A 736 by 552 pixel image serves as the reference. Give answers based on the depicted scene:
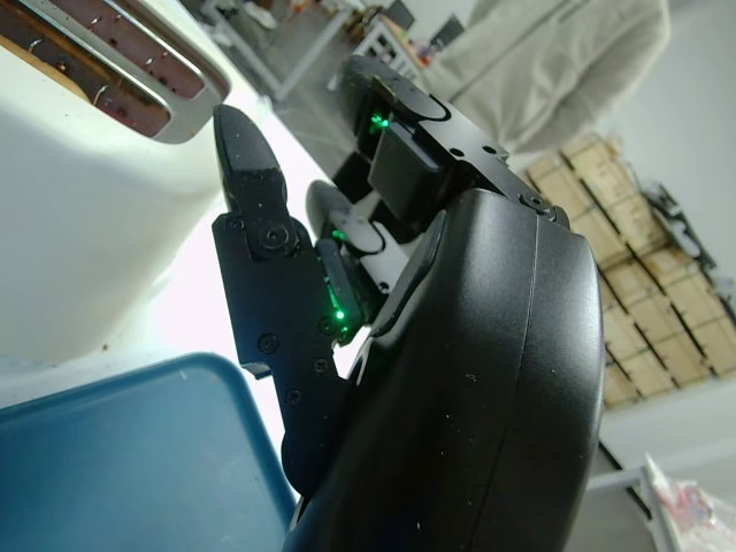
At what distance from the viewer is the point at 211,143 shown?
0.137 metres

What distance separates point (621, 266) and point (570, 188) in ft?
2.373

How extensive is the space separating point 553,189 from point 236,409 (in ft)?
10.382

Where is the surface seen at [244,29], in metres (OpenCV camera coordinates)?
(-0.851, -1.808, 2.573)

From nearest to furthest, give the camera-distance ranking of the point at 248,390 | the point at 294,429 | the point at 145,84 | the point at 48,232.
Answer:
the point at 294,429 < the point at 48,232 < the point at 145,84 < the point at 248,390

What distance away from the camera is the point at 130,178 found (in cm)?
10.9

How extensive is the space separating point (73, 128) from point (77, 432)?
0.172 meters

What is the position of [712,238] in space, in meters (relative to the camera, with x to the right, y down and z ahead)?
(2.562, -0.238, 2.448)

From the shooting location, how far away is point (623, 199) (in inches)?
102.78

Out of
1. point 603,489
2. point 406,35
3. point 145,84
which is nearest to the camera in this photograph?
point 145,84

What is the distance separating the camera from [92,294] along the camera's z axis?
0.153m

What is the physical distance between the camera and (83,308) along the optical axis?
0.523ft

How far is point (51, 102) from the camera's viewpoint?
0.096 m

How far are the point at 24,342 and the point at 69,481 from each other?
75 mm

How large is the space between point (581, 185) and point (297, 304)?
3.264 m

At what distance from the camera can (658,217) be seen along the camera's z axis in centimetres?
253.7

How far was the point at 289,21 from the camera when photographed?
2.870m

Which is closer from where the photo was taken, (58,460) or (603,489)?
(58,460)

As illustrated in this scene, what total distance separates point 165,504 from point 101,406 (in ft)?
0.221

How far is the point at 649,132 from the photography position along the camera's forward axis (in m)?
2.494

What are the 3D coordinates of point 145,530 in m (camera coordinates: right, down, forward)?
(-0.116, 0.141, 0.185)

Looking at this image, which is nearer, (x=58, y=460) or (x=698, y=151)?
(x=58, y=460)
